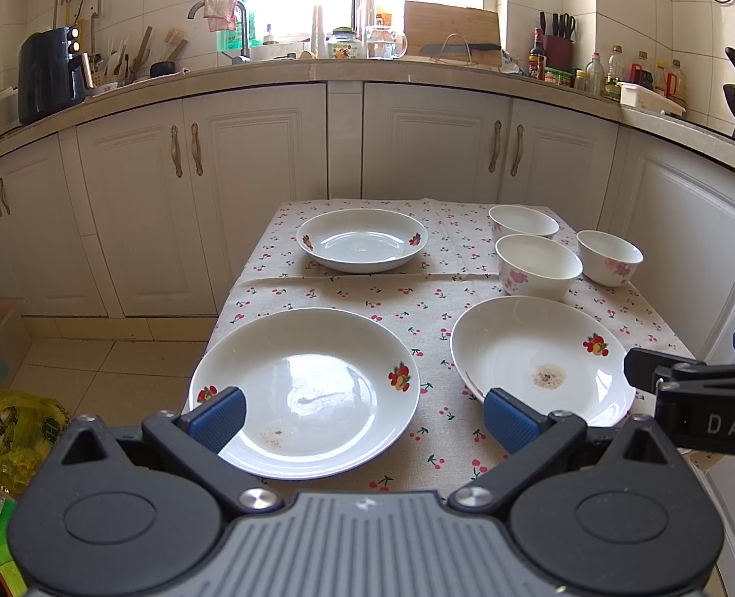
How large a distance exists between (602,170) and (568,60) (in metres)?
0.525

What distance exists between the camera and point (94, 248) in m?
0.944

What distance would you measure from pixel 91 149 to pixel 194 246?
454 mm

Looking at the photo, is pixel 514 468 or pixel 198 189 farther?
pixel 198 189

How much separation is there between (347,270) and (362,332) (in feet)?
0.440

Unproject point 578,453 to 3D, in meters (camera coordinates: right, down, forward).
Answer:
(0.055, 0.040, 0.078)

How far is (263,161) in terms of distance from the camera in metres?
0.865

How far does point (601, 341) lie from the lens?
12.55 inches

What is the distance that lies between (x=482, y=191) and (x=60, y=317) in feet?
5.149

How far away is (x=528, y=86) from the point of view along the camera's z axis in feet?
2.405

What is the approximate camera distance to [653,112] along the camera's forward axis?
629 mm

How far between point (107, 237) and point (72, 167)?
259mm

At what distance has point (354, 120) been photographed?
82.4 cm

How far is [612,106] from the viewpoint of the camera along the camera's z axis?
74.1cm

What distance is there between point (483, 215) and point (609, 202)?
618 millimetres

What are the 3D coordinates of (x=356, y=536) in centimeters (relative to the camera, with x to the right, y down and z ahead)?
(-0.2, 3.5, 4.6)

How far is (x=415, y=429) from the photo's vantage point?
0.273 m

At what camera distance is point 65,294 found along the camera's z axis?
1.026m

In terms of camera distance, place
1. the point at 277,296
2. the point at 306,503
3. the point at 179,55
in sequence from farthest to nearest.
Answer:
the point at 179,55 → the point at 277,296 → the point at 306,503

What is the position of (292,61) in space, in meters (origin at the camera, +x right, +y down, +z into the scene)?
(-0.168, -0.532, 0.691)

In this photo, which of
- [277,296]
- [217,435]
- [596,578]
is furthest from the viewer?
[277,296]

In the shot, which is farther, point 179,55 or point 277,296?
point 179,55

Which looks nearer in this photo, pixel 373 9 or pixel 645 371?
pixel 645 371
